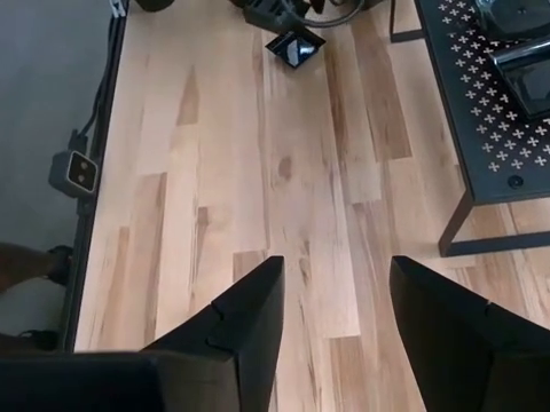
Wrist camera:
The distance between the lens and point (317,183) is 0.442 meters.
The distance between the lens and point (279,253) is 0.419 meters.
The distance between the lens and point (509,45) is 0.277 meters.
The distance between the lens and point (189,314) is 0.415 meters.
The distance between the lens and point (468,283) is 0.361 meters.
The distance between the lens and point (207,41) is 0.574 meters.
